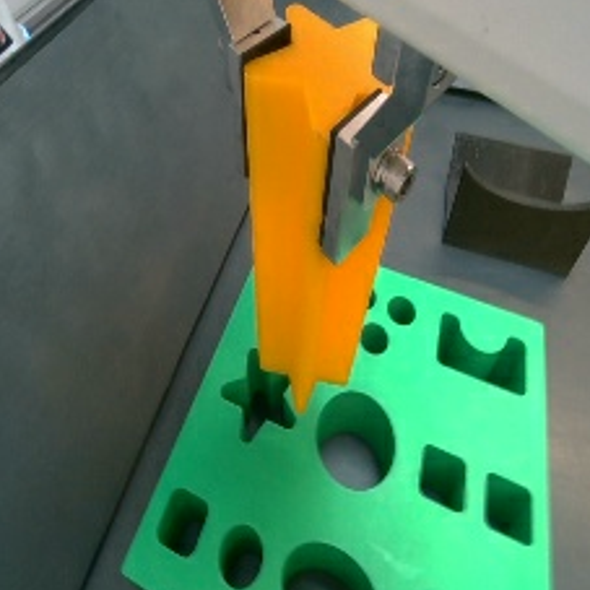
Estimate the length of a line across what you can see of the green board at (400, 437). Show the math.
Actual span: about 24.2 cm
Edges: (180, 437), (544, 437)
Span in pixels = 544 - 180 = 364 px
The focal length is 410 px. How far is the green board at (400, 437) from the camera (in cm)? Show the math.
Depth = focal length * actual span / span in pixels = 410 * 24.2 / 364 = 27.3 cm
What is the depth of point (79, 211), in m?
0.32
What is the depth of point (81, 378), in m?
0.30
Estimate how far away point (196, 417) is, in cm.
28.4
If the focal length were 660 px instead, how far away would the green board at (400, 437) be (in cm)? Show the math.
Depth = focal length * actual span / span in pixels = 660 * 24.2 / 364 = 43.9 cm
